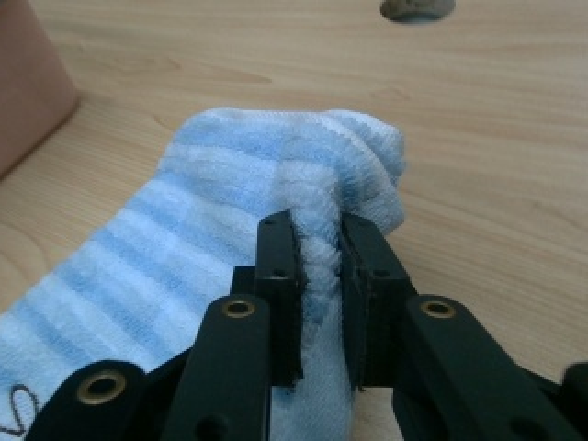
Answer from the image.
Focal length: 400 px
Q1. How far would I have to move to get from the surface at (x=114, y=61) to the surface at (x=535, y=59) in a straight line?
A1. roughly 27.4 cm

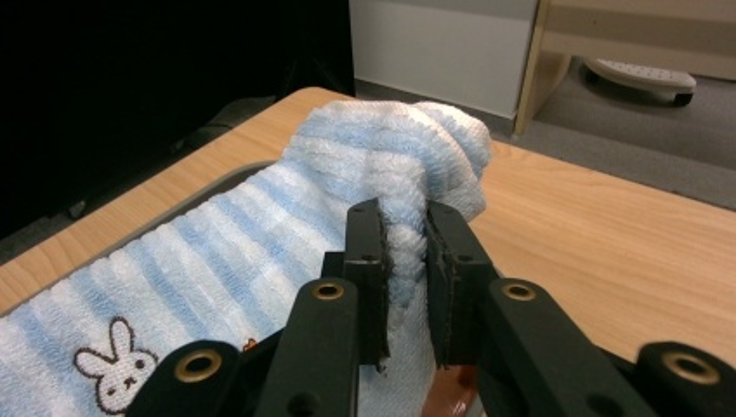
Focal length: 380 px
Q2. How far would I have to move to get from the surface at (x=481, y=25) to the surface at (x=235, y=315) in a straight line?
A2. roughly 131.0 cm

